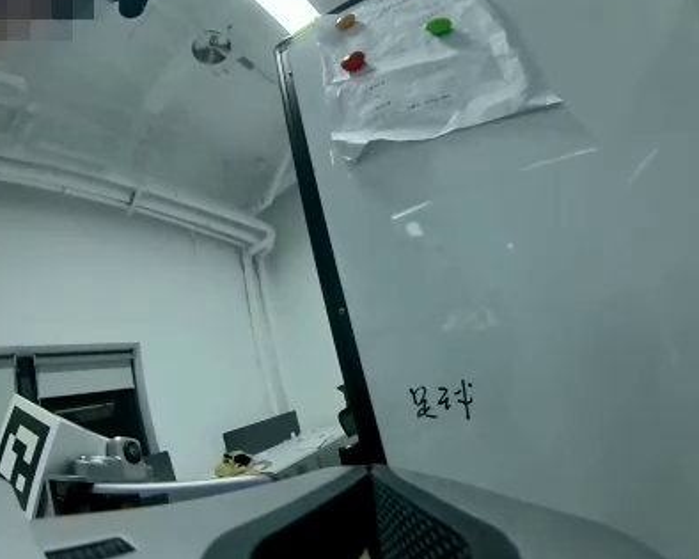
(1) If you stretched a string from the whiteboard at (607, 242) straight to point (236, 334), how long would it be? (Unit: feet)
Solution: I get 8.3 ft.
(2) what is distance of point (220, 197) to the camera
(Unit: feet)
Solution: The depth is 8.6 ft.
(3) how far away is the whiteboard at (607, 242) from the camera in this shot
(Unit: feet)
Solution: Around 0.5 ft.
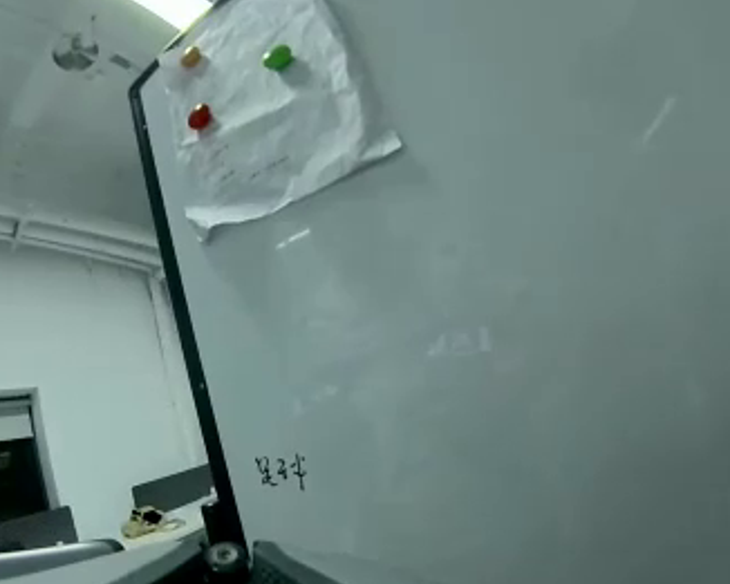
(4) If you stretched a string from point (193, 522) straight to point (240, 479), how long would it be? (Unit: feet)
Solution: I get 5.7 ft.
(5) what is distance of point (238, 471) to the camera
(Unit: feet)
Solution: The depth is 0.8 ft.
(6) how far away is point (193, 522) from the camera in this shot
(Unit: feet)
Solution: Around 4.5 ft.
